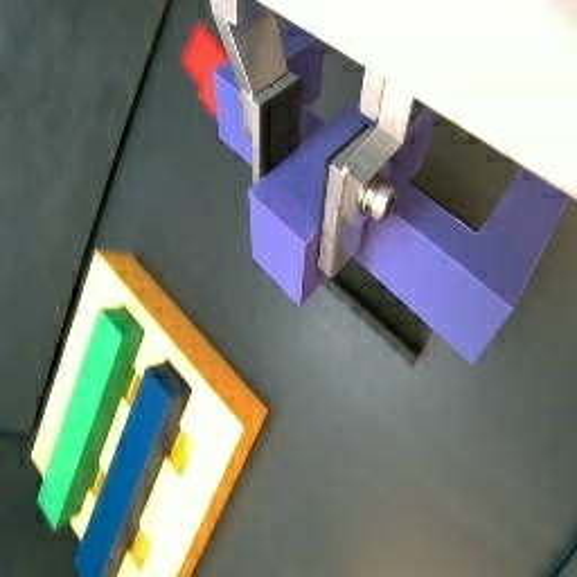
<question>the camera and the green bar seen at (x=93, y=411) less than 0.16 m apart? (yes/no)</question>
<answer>No</answer>
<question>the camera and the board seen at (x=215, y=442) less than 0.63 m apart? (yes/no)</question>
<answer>Yes</answer>
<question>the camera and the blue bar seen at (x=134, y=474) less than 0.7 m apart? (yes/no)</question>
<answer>Yes</answer>
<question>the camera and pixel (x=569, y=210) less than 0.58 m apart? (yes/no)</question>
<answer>Yes</answer>
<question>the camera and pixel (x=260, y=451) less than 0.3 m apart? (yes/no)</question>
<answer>No</answer>
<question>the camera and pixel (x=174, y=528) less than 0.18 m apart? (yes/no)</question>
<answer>No</answer>
